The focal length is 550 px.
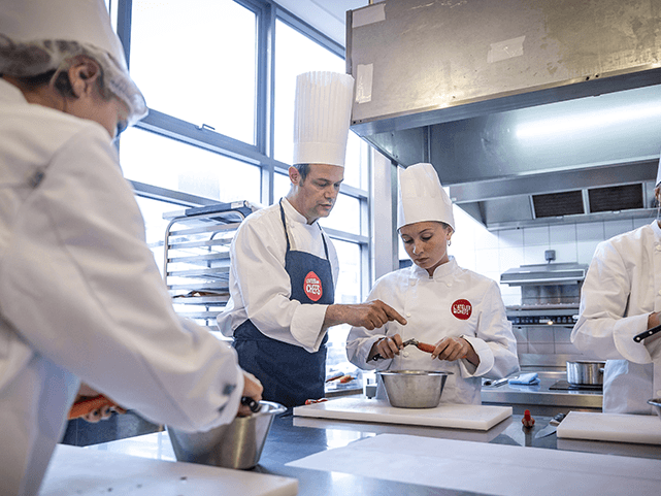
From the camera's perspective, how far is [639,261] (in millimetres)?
1866

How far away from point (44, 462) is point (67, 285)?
0.92ft

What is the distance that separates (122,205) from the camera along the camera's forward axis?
689 mm

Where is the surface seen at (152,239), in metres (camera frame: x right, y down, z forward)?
(-1.23, -0.06, 3.78)

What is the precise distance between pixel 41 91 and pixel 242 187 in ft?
12.6

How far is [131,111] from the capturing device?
37.1 inches

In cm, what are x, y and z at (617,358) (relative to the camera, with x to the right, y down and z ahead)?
(93, 36, 182)

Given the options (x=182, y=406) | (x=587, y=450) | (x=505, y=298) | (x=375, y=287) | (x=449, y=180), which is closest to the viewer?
(x=182, y=406)

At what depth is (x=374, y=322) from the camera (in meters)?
1.94

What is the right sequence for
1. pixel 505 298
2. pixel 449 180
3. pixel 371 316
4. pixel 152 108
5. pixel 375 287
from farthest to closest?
pixel 505 298 > pixel 152 108 > pixel 449 180 > pixel 375 287 > pixel 371 316

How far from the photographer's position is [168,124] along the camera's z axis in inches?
149

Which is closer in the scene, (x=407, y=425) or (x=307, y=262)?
(x=407, y=425)

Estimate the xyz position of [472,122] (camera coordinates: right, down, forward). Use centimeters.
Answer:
(71, -63, 278)

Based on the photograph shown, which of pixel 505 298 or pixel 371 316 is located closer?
pixel 371 316

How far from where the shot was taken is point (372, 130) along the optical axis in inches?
88.1

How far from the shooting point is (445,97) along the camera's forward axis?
77.6 inches

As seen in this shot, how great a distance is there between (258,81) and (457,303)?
3.29 metres

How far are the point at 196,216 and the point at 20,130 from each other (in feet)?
9.12

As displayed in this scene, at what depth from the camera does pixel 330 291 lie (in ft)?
7.73

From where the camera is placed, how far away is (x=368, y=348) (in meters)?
2.12

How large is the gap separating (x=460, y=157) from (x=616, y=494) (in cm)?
223

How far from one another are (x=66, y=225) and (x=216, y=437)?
51 centimetres

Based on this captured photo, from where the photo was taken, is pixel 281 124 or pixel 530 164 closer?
pixel 530 164
